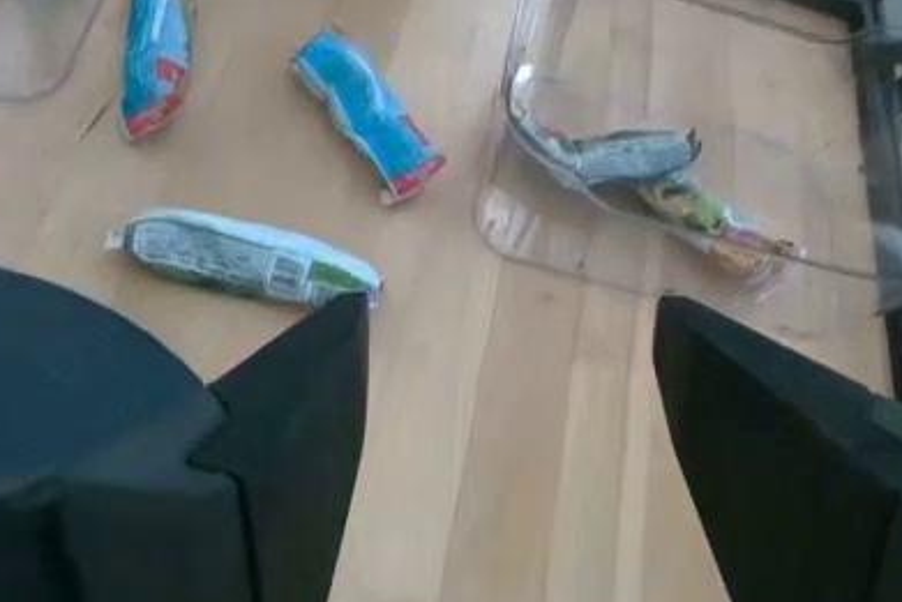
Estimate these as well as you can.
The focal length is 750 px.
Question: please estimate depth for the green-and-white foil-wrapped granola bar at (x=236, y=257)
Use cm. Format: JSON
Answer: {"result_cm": 36.6}

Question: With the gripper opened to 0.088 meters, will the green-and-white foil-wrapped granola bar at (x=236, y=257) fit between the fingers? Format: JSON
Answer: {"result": true}

